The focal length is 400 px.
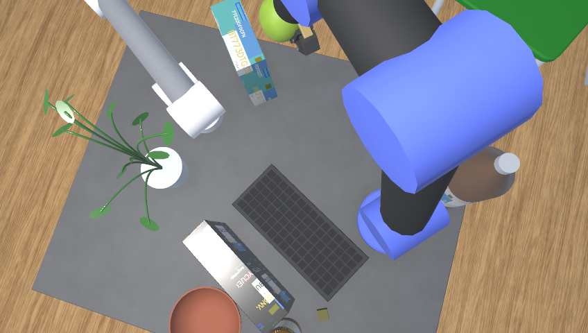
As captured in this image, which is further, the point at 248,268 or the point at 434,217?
the point at 248,268

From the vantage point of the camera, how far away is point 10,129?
1.81 meters

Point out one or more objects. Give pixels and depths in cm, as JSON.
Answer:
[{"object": "box", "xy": [240, 274], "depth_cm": 72.6}, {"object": "bottle", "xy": [481, 177], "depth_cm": 62.3}, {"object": "block", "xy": [322, 314], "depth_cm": 83.5}]

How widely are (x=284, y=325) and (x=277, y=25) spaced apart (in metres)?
0.56

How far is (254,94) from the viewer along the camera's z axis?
0.89 m

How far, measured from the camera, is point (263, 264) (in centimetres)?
87.8

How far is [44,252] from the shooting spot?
169.2cm

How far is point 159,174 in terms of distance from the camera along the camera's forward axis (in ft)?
2.80

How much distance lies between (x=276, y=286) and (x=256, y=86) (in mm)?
420

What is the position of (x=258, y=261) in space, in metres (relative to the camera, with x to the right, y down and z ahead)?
(-0.078, 0.206, 0.863)

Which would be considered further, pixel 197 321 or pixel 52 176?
pixel 52 176

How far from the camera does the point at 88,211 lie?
3.074 ft

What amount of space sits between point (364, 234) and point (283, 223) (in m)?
0.18

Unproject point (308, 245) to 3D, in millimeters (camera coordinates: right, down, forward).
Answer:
(31, 174, 867)

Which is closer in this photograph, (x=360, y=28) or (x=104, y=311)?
(x=360, y=28)

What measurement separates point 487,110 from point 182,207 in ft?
2.49

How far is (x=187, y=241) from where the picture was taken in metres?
0.74

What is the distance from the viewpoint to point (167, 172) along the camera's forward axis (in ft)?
2.80
